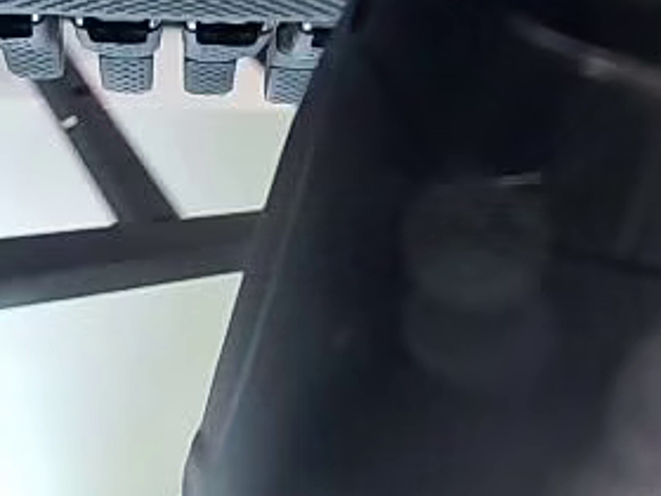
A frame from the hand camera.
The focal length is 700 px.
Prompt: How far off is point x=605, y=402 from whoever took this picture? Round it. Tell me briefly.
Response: Looking through the camera, point x=605, y=402 is about 2 inches away.

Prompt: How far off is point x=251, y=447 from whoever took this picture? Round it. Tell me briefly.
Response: Looking through the camera, point x=251, y=447 is about 2 inches away.

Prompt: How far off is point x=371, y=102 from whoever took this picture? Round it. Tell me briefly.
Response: Looking through the camera, point x=371, y=102 is about 2 inches away.

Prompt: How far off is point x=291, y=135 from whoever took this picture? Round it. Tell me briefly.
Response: Looking through the camera, point x=291, y=135 is about 2 inches away.

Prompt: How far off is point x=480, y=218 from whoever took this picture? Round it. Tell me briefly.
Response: Looking through the camera, point x=480, y=218 is about 2 inches away.

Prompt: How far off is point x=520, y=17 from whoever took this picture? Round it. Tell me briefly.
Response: Looking through the camera, point x=520, y=17 is about 2 inches away.

